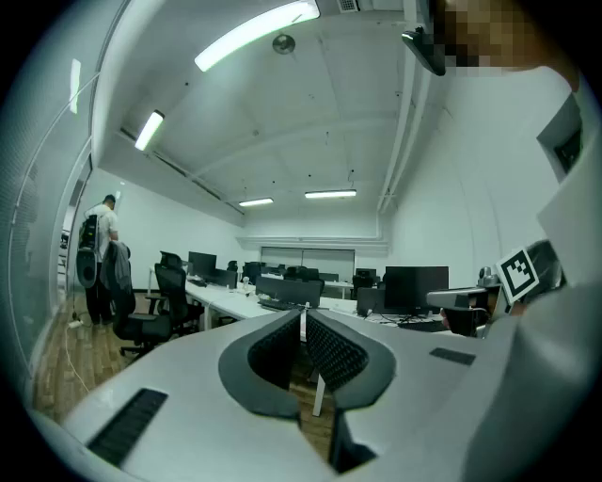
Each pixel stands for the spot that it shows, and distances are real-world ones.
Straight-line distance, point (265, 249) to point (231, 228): 1.55 m.
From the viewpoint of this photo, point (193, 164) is 3.05 m away.
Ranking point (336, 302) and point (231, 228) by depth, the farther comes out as point (231, 228).
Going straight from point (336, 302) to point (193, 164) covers 4.66 m.
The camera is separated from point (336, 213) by 4.53 m.
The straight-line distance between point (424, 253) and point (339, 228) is 2.77 m.
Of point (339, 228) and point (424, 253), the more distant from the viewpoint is point (339, 228).
